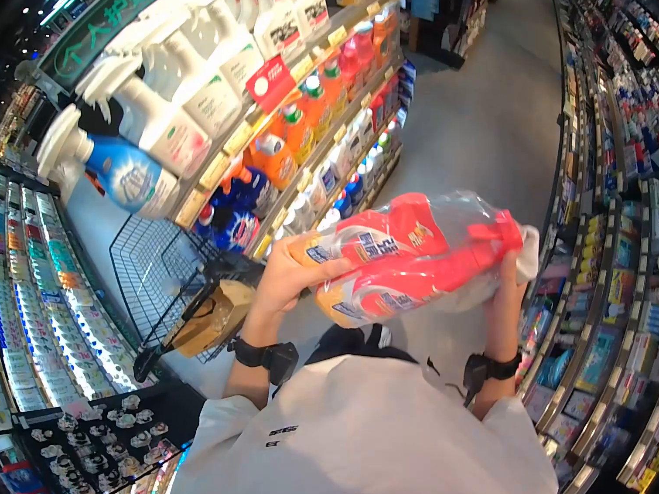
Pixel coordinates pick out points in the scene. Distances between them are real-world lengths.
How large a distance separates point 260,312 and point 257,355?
0.072 metres

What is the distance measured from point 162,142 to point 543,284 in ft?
5.696

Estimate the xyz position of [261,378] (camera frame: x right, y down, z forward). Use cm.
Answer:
(-10.3, 19.5, 35.7)

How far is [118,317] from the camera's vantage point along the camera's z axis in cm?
162.1

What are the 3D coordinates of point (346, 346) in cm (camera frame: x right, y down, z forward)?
(4.5, 26.5, 67.9)

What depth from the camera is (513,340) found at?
0.965ft

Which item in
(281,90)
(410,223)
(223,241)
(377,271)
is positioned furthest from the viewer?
(223,241)

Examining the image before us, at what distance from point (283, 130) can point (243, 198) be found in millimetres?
215

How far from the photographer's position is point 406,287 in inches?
12.08

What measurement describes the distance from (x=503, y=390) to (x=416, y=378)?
0.503 ft

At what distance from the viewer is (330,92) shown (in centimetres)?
65.9

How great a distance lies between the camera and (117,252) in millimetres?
927

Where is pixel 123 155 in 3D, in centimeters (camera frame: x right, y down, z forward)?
(-29.6, -13.4, 28.4)

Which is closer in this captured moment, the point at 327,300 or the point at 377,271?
the point at 377,271

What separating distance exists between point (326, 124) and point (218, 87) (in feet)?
1.379

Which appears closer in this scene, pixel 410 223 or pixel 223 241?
pixel 410 223

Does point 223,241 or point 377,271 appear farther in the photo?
point 223,241

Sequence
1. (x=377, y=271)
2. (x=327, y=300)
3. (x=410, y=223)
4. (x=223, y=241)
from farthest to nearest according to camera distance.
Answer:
(x=223, y=241), (x=327, y=300), (x=377, y=271), (x=410, y=223)

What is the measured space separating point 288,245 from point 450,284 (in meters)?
0.208

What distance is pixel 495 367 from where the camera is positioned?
0.313 m

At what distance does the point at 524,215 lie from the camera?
1.811m

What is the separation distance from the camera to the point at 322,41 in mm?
467

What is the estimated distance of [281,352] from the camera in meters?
0.336
